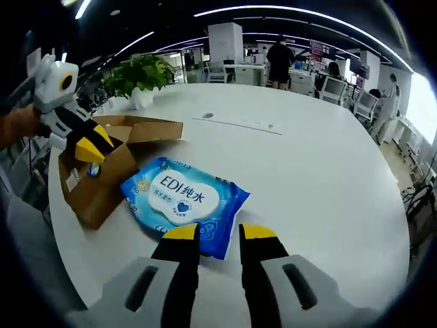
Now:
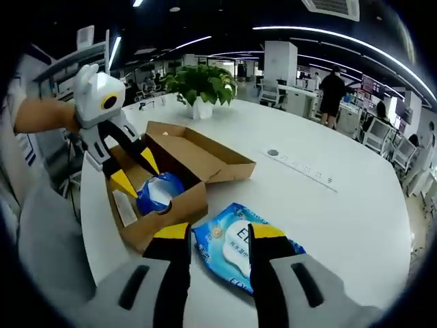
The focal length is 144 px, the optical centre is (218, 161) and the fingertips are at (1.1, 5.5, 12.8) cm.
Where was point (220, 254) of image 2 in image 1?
[147, 204]
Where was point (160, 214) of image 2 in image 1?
[95, 177]
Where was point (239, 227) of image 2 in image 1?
[163, 176]
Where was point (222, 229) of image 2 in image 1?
[149, 182]
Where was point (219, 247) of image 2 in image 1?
[145, 198]
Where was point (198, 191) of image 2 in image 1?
[122, 153]
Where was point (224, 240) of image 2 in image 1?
[149, 191]
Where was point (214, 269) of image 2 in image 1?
[142, 220]
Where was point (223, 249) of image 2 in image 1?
[149, 199]
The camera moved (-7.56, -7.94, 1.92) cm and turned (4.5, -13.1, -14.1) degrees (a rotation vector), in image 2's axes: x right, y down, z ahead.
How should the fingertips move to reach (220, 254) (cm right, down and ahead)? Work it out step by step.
In image 1: (147, 204)
Lens distortion: too large to triangulate
Estimated depth ≈ 17.7 cm
Right of the camera ≈ 0.3 cm
Down from the camera ≈ 13.4 cm
Offset = (right, down, depth) - fingertips = (0.3, 13.4, 17.7) - (1.1, 5.5, 12.8) = (-0.8, 7.9, 4.9) cm
Between the fingers? no
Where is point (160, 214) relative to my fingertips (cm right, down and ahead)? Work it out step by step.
In image 1: (95, 177)
Lens distortion: too large to triangulate
Estimated depth ≈ 18.6 cm
Right of the camera ≈ -8.4 cm
Down from the camera ≈ 7.6 cm
Offset = (right, down, depth) - fingertips = (-8.4, 7.6, 18.6) - (1.1, 5.5, 12.8) = (-9.5, 2.1, 5.8) cm
Between the fingers? no
